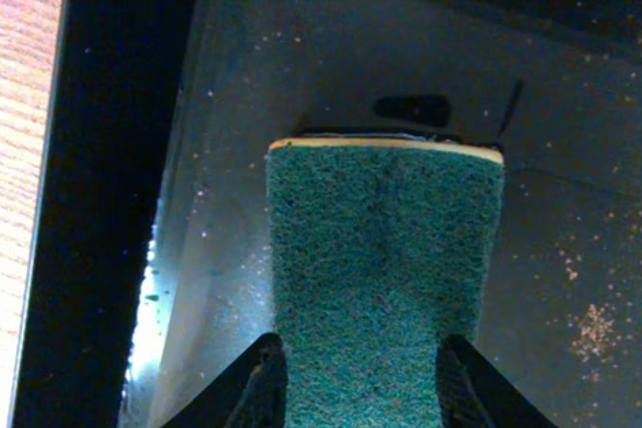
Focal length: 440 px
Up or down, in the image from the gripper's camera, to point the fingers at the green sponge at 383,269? up
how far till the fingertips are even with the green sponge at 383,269 0.011 metres
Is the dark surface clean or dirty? Dirty, with scattered specks
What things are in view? Sponge, dark tray-like surface, crumbs, gripper fingers
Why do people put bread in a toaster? They do it to make the bread warm, brown and crisp.
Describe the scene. A green scouring sponge with a thin yellowish edge lies on a dark, wet-looking surface scattered with specks. Two black gripper fingers reach in from the bottom of the view. A pale, wood-like surface shows at the left.
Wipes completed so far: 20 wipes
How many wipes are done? 20 wipes have been completed so far.
